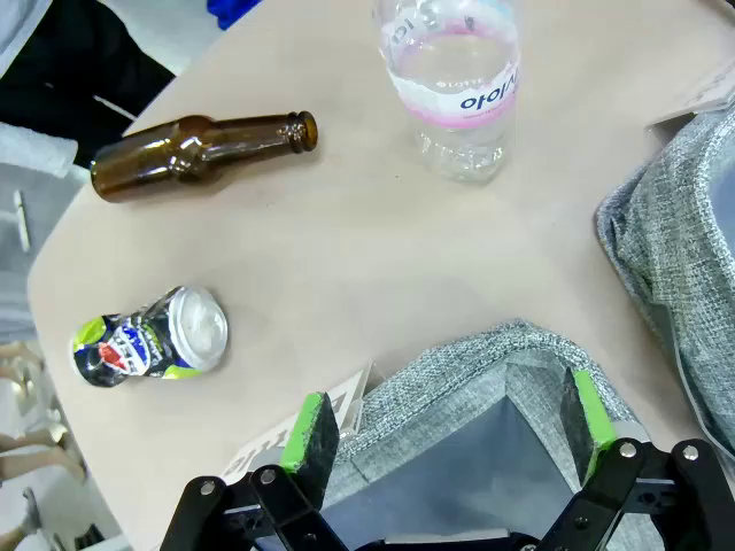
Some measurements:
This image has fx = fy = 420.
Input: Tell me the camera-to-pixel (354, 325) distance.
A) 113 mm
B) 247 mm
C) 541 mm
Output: B
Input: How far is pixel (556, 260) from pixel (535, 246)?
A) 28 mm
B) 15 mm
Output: B
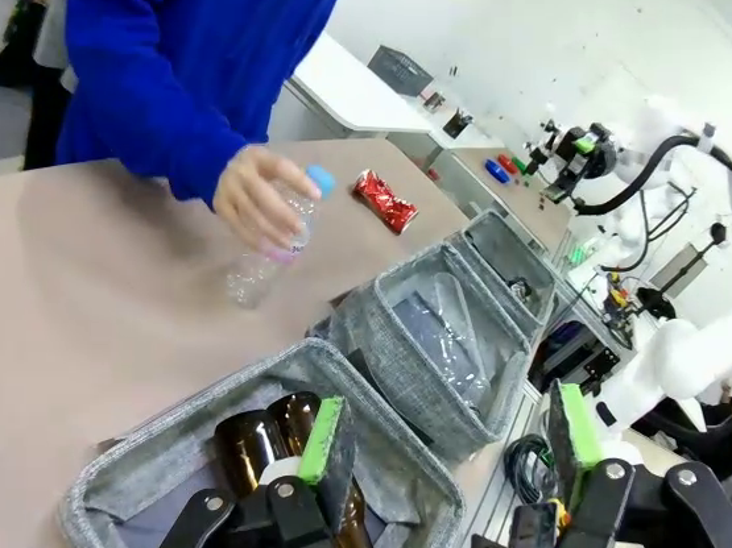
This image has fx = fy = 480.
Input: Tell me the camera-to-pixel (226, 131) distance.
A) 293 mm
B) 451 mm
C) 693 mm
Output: B
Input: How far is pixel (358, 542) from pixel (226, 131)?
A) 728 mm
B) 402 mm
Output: B
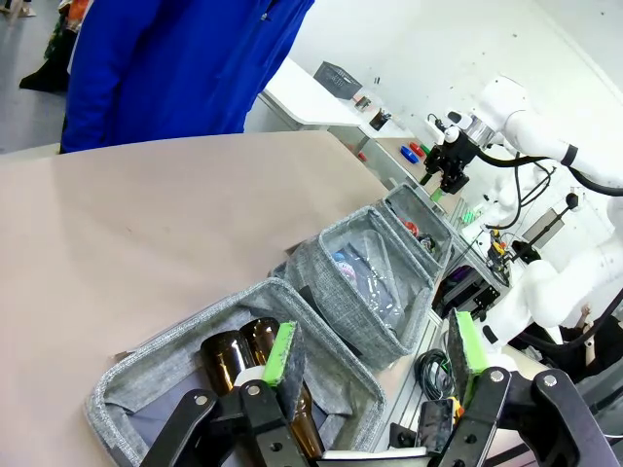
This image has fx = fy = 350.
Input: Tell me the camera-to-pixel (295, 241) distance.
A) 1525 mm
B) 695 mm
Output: B
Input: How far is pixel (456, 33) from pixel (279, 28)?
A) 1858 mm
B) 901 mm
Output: A
